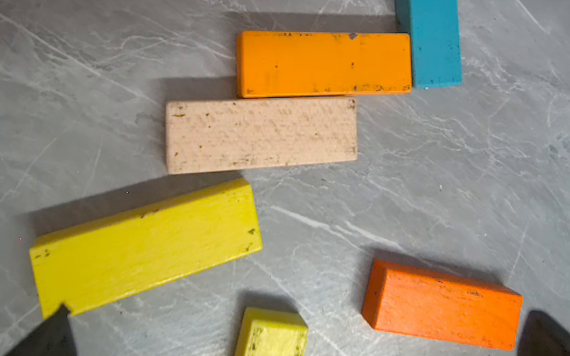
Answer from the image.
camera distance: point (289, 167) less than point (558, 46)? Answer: Yes.
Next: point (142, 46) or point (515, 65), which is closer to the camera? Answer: Point (142, 46).
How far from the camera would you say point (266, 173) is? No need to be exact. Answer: 221 mm.
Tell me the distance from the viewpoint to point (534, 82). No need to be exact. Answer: 261 mm.
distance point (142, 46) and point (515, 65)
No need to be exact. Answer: 207 mm.
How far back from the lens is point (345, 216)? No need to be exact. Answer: 237 mm.
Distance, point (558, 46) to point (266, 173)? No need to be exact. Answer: 196 mm.
